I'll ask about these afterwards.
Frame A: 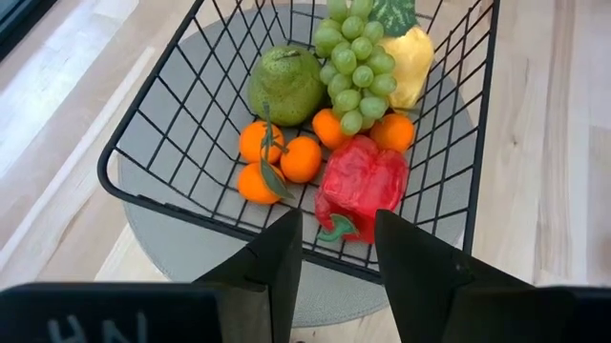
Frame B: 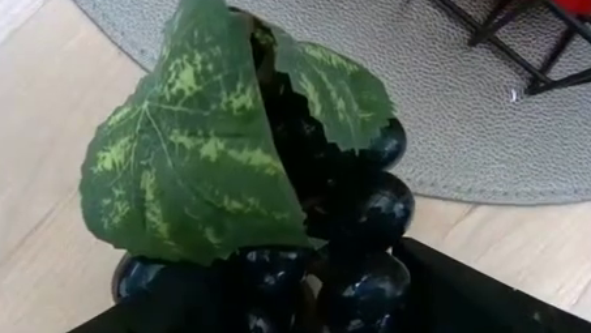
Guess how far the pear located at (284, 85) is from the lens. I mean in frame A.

28.4 cm

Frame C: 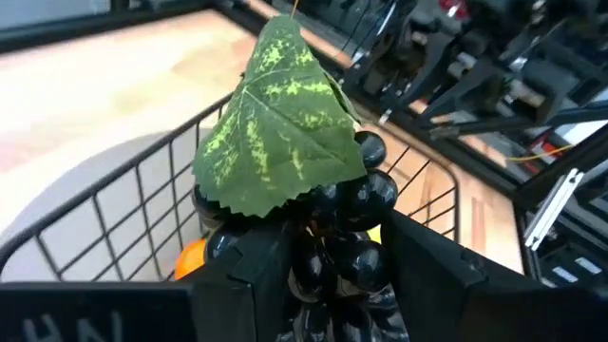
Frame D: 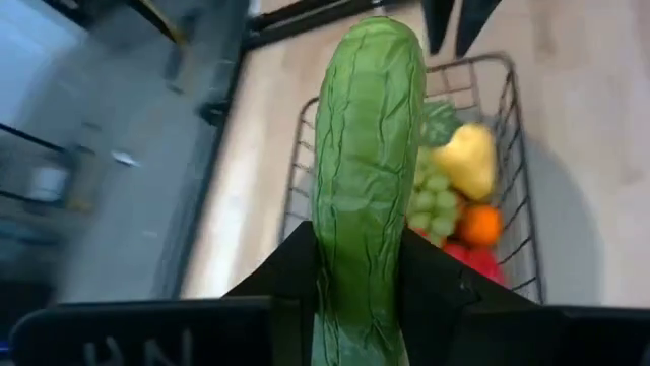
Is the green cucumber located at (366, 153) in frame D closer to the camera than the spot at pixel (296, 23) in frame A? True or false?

true

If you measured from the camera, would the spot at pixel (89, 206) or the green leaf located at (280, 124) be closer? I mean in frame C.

the green leaf located at (280, 124)

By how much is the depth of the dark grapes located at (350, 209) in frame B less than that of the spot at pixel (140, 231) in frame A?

21.5 cm

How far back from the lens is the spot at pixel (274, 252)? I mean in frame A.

7.3 cm

